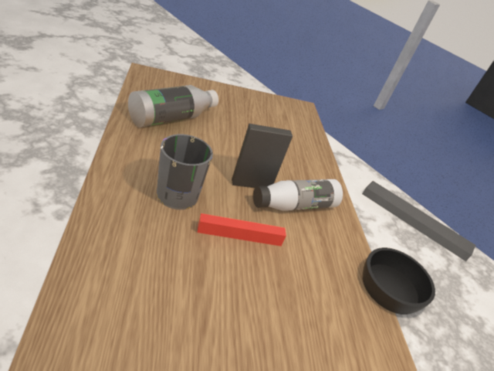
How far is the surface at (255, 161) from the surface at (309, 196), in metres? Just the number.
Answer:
0.090
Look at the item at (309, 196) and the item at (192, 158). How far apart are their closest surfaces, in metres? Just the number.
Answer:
0.074
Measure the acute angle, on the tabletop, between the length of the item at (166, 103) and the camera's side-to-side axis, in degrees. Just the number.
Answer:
40
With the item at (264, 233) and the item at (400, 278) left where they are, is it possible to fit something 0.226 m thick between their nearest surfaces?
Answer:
no
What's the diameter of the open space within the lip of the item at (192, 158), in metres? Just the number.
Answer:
0.060
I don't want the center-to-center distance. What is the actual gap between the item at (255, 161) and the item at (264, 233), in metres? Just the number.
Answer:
0.091
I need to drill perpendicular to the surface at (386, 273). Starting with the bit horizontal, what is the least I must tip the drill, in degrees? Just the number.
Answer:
90
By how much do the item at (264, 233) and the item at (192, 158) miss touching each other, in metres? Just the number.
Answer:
0.028
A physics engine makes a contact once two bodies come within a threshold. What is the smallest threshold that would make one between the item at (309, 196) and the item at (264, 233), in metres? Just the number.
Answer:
0.036
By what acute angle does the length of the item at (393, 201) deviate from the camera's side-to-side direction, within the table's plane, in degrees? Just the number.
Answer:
38
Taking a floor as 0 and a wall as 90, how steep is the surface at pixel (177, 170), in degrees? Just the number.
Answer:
87
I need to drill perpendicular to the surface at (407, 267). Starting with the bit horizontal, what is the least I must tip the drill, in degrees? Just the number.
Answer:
13
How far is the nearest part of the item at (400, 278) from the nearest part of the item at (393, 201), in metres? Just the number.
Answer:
0.108
